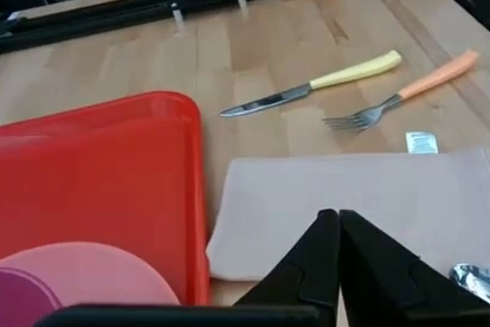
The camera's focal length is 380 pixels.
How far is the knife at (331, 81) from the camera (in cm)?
43.9
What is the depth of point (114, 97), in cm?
48.8
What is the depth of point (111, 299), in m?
0.278
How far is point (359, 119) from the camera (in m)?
0.396
